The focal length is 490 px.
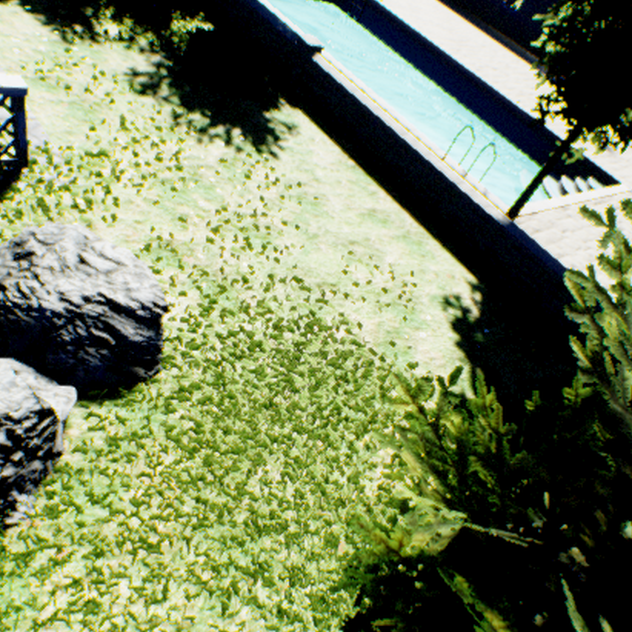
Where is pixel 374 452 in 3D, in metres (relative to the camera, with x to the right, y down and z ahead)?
(0.62, 1.47, 5.16)

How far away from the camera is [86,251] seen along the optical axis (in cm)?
488

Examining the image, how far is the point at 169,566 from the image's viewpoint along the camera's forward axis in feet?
12.1

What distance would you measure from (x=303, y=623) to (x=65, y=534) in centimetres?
196

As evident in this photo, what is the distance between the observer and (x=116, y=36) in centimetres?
967

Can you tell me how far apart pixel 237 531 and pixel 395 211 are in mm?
6757

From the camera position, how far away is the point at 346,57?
22.8 meters

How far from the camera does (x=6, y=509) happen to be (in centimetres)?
345

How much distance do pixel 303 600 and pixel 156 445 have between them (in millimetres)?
1846

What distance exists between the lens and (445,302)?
7.76 meters

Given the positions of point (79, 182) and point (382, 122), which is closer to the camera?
point (79, 182)

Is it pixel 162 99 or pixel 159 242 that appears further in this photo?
pixel 162 99

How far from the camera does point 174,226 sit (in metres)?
6.57

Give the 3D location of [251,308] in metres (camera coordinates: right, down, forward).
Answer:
(-0.80, -0.08, 6.03)

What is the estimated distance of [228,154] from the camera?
8391 mm

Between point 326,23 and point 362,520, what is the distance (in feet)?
81.9

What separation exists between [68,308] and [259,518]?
2508 millimetres

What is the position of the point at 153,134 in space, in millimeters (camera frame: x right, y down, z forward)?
(-2585, -2837, 7943)

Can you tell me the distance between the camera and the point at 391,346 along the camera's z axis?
6.54 m

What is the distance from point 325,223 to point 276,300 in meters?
2.26

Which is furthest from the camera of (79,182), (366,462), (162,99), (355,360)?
(162,99)

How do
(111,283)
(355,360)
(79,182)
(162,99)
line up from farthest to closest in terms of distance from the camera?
(162,99)
(79,182)
(355,360)
(111,283)
